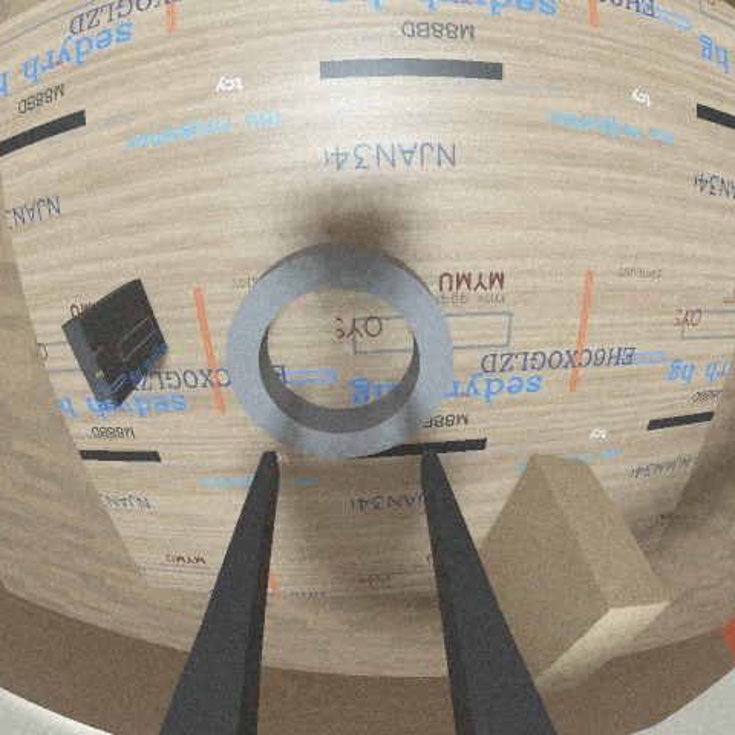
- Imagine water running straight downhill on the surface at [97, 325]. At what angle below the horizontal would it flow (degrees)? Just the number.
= 90
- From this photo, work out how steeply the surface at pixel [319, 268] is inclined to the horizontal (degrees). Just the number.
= 0
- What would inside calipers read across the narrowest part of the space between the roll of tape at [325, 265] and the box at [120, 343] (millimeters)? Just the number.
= 41
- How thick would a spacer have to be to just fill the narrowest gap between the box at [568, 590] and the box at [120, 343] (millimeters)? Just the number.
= 226
